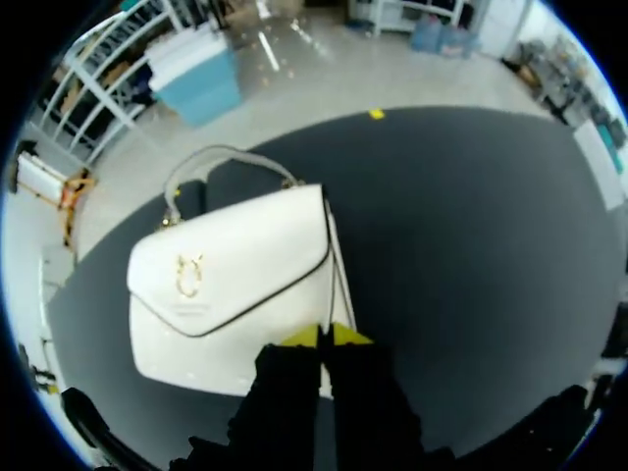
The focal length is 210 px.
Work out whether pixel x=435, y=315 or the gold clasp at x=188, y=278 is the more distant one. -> pixel x=435, y=315
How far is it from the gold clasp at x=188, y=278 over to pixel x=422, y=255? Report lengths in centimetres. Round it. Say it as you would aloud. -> twenty centimetres
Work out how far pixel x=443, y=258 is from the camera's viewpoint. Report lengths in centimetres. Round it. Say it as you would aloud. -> eighteen centimetres
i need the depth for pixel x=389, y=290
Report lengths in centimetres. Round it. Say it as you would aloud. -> seventeen centimetres
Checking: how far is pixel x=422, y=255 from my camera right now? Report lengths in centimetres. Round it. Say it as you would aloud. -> eighteen centimetres
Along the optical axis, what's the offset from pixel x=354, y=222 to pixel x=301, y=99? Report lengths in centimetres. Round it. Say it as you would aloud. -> one hundred nine centimetres
